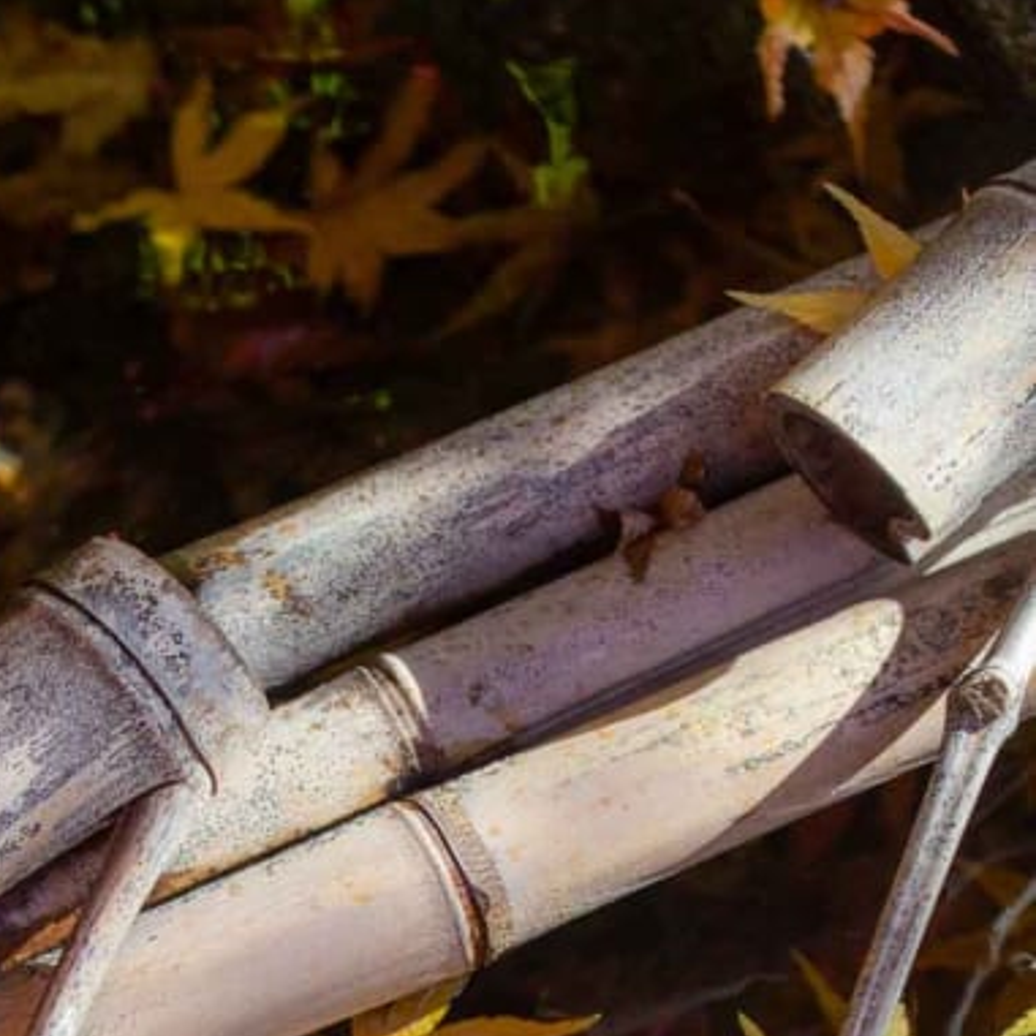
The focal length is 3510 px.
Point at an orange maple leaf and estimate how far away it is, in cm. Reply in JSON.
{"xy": [836, 25], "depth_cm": 81.0}
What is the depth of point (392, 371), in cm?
81.3
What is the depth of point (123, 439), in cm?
80.8
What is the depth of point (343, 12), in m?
0.845
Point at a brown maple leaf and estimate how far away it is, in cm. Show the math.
Pixel: (390, 197)
Opposite edges: (319, 289), (436, 74)
Size in pixels = √((436 − 319)² + (289 − 74)²) = 245 px
Actual size ≈ 5.8 cm
Distance from the camera = focal length × actual size ÷ size in pixels = 3510 × 5.8 ÷ 245 = 83.1 cm
